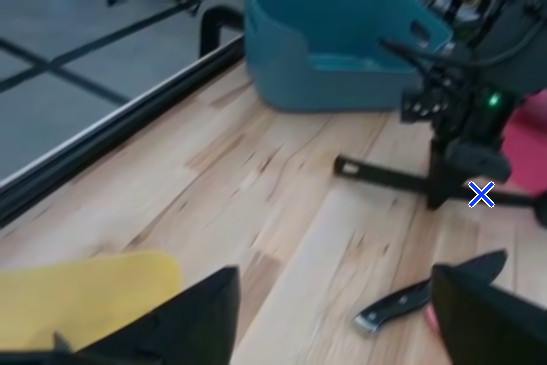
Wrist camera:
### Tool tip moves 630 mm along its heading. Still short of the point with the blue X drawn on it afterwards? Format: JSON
{"value": false}

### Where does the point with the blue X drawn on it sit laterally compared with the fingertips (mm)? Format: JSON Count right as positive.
{"right_mm": 209}

